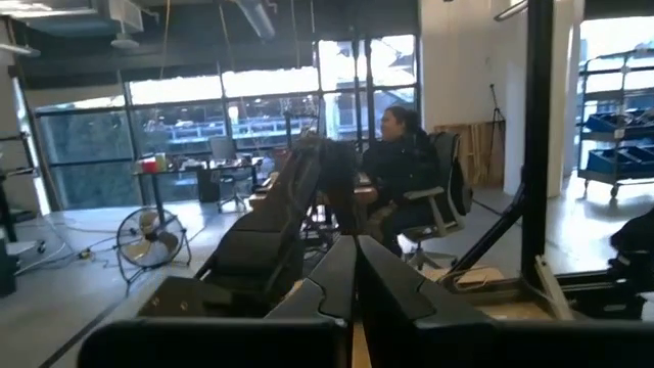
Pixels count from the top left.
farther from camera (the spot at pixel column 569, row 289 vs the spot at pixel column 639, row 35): spot at pixel column 639, row 35
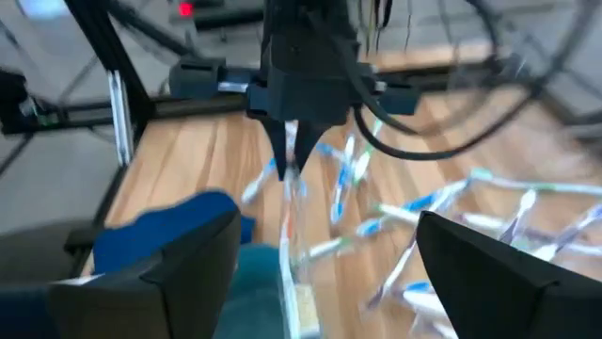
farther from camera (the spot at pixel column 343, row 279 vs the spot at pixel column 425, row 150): spot at pixel column 425, row 150
